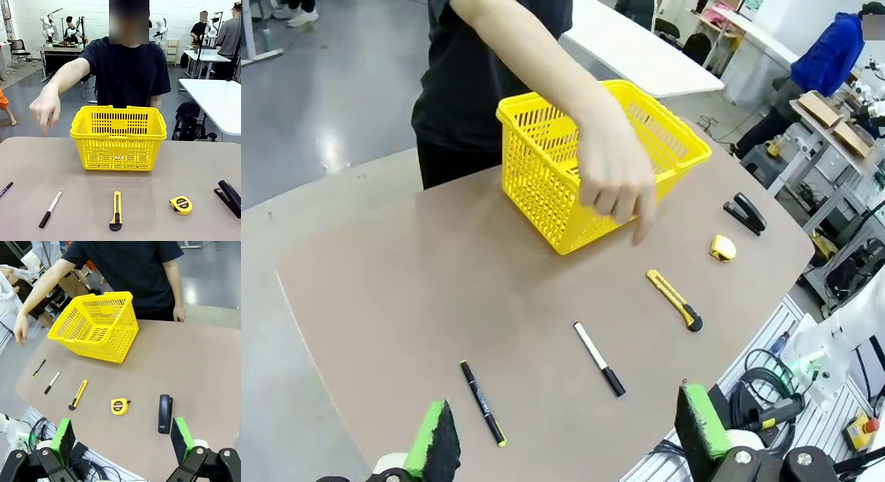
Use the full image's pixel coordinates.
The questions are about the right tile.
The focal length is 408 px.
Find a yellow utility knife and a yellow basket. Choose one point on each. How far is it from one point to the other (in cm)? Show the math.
Yellow utility knife: at (676, 301), depth ~ 72.6 cm
Yellow basket: at (542, 186), depth ~ 63.2 cm
Gap in the image plane ~ 31.1 cm
Depth gap = 72.6 - 63.2 = 9.4 cm
Distance = sqrt(gap in the image plane**2 + depth gap**2) = sqrt(31.1**2 + 9.4**2) = 32.5 cm
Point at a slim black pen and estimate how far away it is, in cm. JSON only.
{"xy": [482, 403], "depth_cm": 54.0}
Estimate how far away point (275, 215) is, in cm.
159.4
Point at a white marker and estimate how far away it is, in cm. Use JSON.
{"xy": [598, 361], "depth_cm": 62.5}
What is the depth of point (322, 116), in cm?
203.9
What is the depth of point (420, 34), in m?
2.861
